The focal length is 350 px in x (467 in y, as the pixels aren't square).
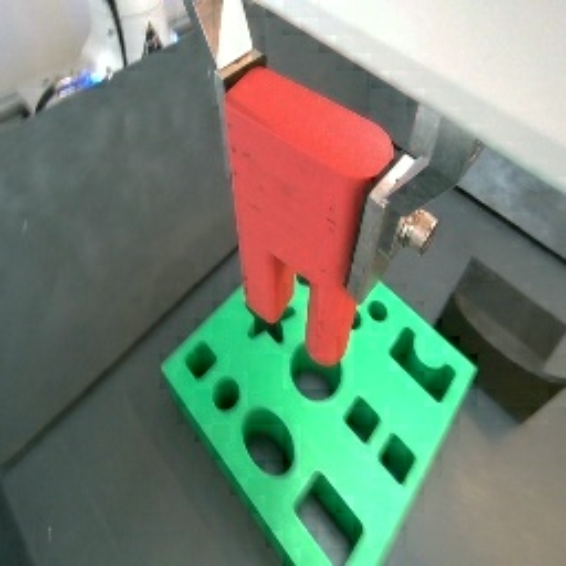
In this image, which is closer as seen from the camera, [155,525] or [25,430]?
[155,525]

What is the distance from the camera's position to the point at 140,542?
12.38 inches

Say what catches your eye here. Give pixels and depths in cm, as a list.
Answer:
- green board (334, 443): 31.3 cm

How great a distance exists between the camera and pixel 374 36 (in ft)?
0.239

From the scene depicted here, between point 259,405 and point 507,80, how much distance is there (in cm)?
29.5

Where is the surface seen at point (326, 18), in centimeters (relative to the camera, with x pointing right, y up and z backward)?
(1.1, 4.5, -7.8)

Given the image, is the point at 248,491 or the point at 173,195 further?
the point at 173,195

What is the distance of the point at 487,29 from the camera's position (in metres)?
0.061

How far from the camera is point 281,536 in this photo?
0.909 feet

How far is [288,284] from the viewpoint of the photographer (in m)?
0.199

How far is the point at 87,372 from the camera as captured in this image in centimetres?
37.5

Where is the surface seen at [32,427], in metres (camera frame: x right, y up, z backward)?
(-0.247, -0.108, -0.347)

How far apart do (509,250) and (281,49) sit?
403 millimetres

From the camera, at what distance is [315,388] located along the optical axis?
0.389 meters

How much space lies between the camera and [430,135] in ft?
0.324

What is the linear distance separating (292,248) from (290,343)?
0.216 meters

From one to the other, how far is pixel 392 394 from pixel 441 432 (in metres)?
0.049

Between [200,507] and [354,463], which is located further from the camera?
[200,507]
